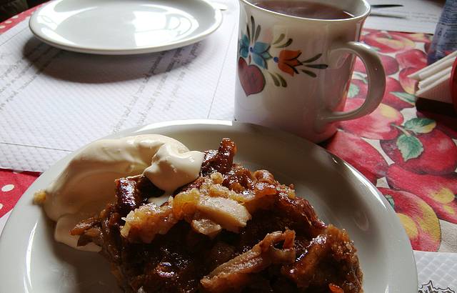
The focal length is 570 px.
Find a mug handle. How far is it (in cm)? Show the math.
Location: (372, 87)
Endpoints: (349, 119), (373, 49)
Apparent size = sqrt((373 - 349)^2 + (119 - 49)^2) = 74 px
True size ≈ 4.1 cm
Depth = focal length * true size / apparent size = 570 * 4.1 / 74 = 31.6 cm
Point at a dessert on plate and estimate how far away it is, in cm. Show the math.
Location: (199, 224)
Endpoints: (39, 193), (356, 261)
Apparent size = sqrt((356 - 39)^2 + (261 - 193)^2) = 324 px
True size ≈ 14.5 cm
Depth = focal length * true size / apparent size = 570 * 14.5 / 324 = 25.5 cm
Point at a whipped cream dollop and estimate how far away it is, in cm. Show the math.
Location: (113, 166)
Endpoints: (44, 210), (200, 151)
Apparent size = sqrt((200 - 44)^2 + (210 - 151)^2) = 167 px
True size ≈ 8.4 cm
Depth = focal length * true size / apparent size = 570 * 8.4 / 167 = 28.7 cm
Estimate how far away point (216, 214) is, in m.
0.253
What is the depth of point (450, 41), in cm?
42.8
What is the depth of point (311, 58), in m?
0.311
